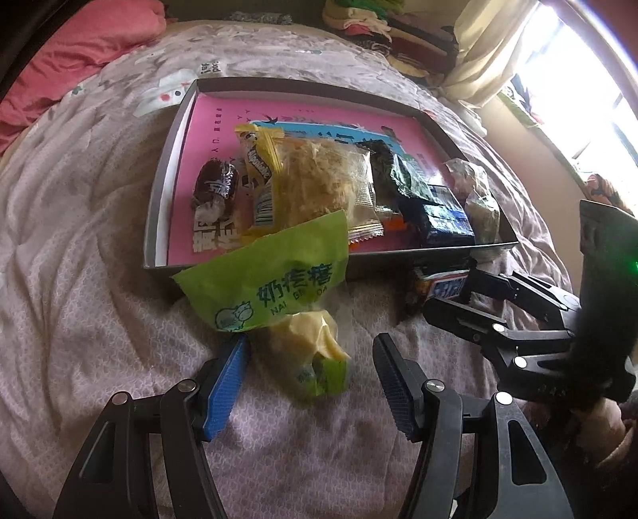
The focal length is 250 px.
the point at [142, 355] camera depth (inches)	3.4
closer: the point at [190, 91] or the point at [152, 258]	point at [152, 258]
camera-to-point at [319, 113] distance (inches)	9.2
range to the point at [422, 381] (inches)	3.1
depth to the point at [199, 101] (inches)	7.3
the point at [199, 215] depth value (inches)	5.5
